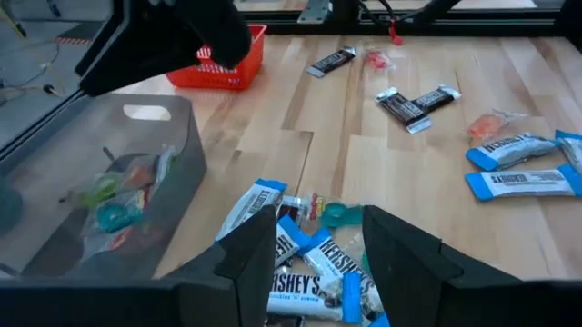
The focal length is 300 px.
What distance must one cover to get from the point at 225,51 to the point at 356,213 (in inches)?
6.91

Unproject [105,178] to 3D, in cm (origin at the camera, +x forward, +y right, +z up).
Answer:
(31.6, -20.4, -1.3)

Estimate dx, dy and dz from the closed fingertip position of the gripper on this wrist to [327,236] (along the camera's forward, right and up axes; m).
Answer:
(0.143, 0.019, -0.041)

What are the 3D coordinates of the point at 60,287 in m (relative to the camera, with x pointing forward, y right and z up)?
(0.035, -0.028, -0.015)

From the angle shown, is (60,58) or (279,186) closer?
(279,186)

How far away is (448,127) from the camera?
0.345 meters

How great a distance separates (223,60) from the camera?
173 millimetres

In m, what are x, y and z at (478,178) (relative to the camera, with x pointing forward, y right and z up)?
(0.283, 0.179, -0.012)

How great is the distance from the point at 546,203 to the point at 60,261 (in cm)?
44.4

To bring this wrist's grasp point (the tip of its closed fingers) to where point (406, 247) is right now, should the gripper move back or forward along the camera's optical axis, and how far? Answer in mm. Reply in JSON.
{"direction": "back", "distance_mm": 38}

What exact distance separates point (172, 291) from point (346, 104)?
1.255 ft

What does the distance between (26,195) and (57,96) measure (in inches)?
98.64

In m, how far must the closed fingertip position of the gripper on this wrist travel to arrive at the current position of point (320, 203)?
0.160

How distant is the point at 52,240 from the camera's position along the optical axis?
28.1cm

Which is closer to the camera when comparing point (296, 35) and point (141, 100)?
point (141, 100)

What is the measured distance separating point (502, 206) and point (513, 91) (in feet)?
0.669

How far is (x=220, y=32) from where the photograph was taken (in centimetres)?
16.5

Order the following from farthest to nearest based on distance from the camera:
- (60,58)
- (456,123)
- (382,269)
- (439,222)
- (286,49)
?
(60,58), (286,49), (456,123), (439,222), (382,269)

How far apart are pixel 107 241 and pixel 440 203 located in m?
0.311

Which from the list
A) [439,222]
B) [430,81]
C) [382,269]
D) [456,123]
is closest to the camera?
[382,269]

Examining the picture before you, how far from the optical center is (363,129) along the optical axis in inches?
14.03

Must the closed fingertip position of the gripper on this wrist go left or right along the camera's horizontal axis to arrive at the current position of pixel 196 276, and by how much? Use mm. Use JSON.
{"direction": "left", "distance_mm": 29}

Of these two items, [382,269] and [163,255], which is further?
[163,255]

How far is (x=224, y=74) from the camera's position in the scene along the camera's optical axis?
42.5 cm

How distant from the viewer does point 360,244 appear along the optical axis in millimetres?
245

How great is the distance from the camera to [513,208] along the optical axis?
264 millimetres

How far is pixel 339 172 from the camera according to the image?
0.313m
